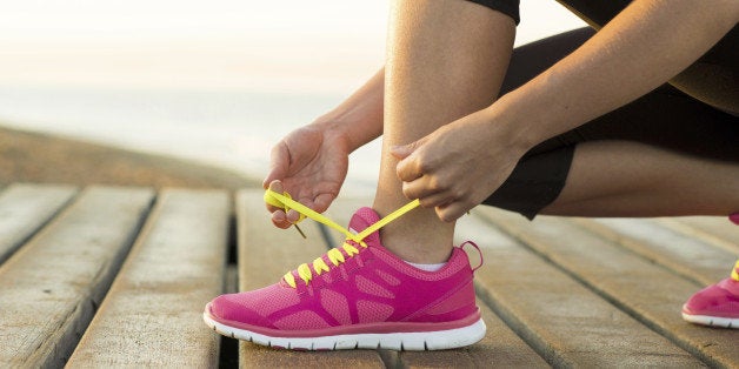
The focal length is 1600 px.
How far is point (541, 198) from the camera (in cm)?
160.2
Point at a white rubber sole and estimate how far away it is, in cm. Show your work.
Position in the image: (363, 339)
Opposite edges: (205, 322), (480, 339)
Size in the image = √((480 - 205)² + (339 - 322)²) = 276 px
Actual size ≈ 26.0 cm
Depth = focal length · actual size / size in the image = 1600 · 26.0 / 276 = 150.7 cm
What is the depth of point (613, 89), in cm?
136.5
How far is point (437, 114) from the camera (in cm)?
145.5
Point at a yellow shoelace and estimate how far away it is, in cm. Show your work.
Position in the image: (333, 225)
Opposite edges: (266, 202), (419, 203)
Size in the image = √((419 - 266)² + (203 - 202)²) = 153 px
Actual size ≈ 14.6 cm
Depth = focal length · actual size / size in the image = 1600 · 14.6 / 153 = 152.7 cm
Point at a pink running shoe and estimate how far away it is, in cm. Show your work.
Position in the image: (357, 302)
Opposite edges: (204, 314), (472, 297)
Size in the image = √((472 - 204)² + (314 - 297)²) = 269 px
Actual size ≈ 25.4 cm
Depth = focal length · actual size / size in the image = 1600 · 25.4 / 269 = 151.1 cm
